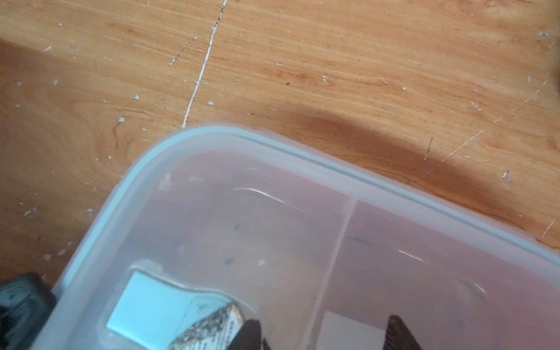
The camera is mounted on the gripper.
[INFO] extra depth of the point at column 297, row 309 over the point at column 400, row 326: 8.1 cm
[INFO] farther from camera (the point at column 214, row 91 vs the point at column 294, row 337): The point at column 214, row 91
[INFO] nearer item, the point at column 441, row 182 vs the point at column 297, row 50: The point at column 441, row 182
[INFO] the point at column 547, row 78 distance from viewpoint: 18.4 cm
[INFO] estimated 3D distance, the point at column 297, row 50 to the point at column 214, row 91: 6.7 cm
